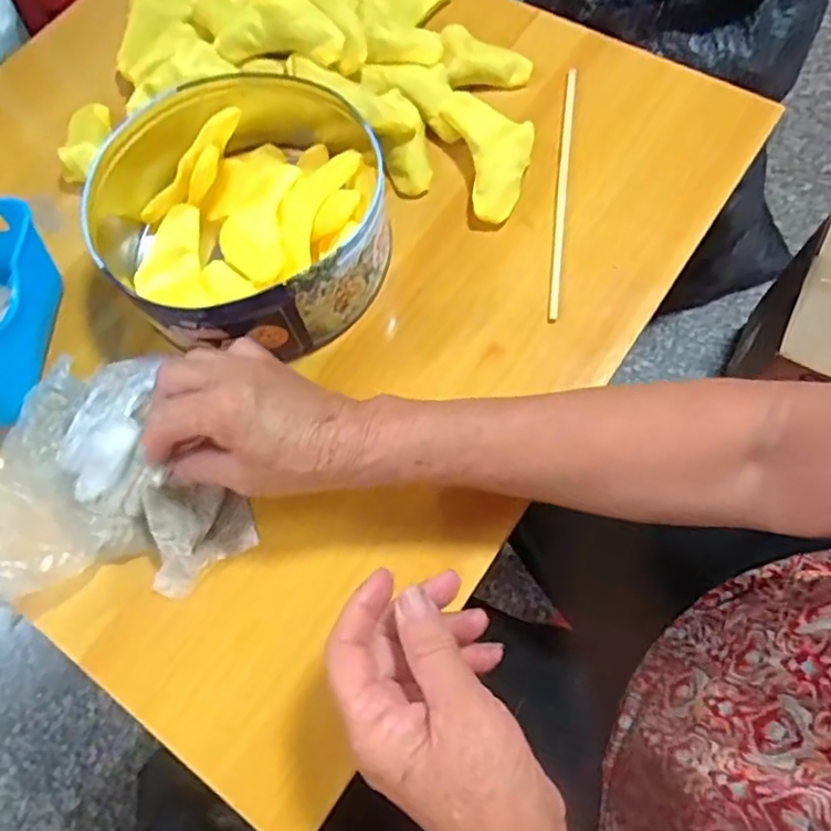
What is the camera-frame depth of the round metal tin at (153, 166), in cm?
45.2
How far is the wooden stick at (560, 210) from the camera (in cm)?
48.3
